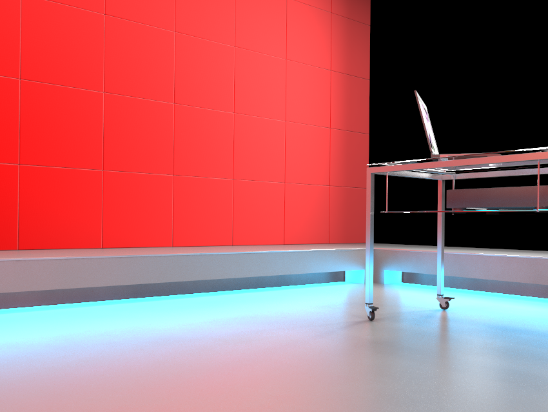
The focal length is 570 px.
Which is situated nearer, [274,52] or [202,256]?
[202,256]

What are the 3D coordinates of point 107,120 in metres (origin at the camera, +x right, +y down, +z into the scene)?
(-1.07, -0.55, 3.74)

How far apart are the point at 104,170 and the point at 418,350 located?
8.23 feet

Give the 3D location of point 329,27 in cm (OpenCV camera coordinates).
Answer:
(48, -154, 497)

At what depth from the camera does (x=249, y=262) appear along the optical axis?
343cm

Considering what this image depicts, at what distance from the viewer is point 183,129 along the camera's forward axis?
13.4 ft

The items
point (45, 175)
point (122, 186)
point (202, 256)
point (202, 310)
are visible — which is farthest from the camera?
point (122, 186)

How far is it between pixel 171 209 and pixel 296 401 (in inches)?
110

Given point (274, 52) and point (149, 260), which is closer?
point (149, 260)

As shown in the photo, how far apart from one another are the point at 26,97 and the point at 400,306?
8.08 feet

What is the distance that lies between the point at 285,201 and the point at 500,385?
10.6 ft

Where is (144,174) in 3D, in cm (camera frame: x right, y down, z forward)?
(-87, -21, 389)

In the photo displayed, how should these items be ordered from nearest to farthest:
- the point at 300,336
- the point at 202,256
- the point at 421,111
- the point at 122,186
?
the point at 300,336, the point at 421,111, the point at 202,256, the point at 122,186

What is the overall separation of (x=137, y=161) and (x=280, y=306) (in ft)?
5.14

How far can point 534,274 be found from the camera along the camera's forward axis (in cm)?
316

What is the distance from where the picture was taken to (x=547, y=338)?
213cm

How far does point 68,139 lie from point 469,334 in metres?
2.62

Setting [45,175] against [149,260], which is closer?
[149,260]

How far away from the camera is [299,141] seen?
15.5ft

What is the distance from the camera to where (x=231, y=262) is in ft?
11.0

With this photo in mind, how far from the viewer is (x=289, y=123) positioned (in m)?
4.68

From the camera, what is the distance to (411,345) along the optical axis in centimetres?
199

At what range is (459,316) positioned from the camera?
8.63 feet
